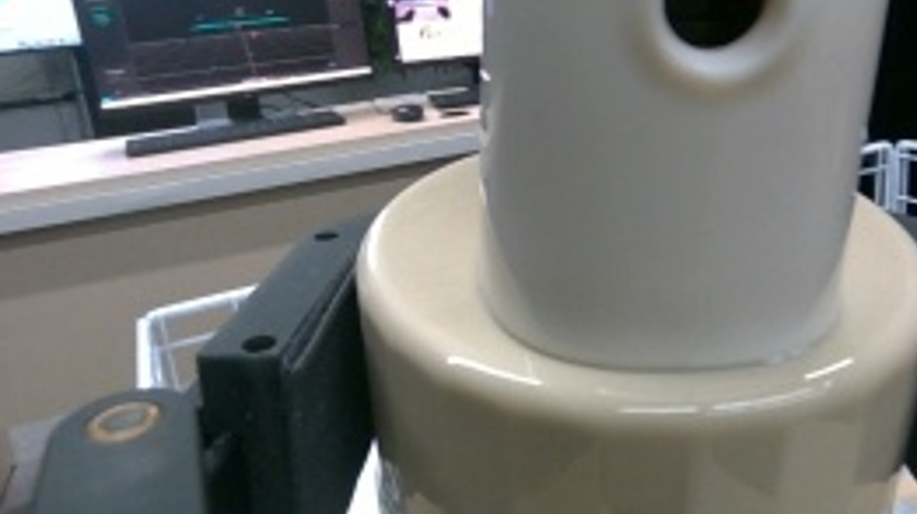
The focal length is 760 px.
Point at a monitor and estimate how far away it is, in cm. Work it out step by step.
Position in the image: (222, 19)
Edge pixels: (85, 36), (361, 23)
Apparent size = √((361 - 85)² + (36 - 23)²) = 276 px
Actual size ≈ 55.8 cm
Depth = focal length × actual size / apparent size = 760 × 55.8 / 276 = 153.7 cm
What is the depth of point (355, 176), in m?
1.453
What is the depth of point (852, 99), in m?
0.060
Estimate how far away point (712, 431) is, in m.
0.061
